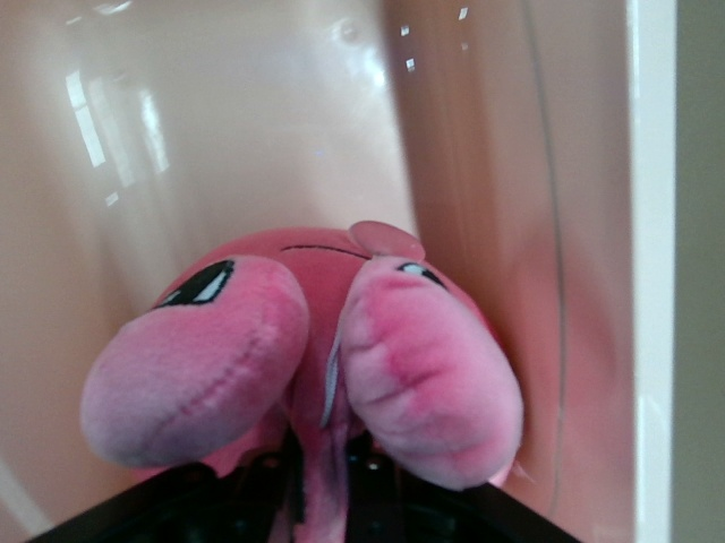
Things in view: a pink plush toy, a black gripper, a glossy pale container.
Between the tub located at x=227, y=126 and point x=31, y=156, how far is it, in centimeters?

9.4

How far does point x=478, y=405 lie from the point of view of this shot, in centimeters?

10.6

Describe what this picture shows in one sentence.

A pink plush toy with black-outlined eye patches sits by the black jaws of a gripper, in front of the glossy, pale pinkish walls of a plastic container.

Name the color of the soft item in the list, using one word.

Pink

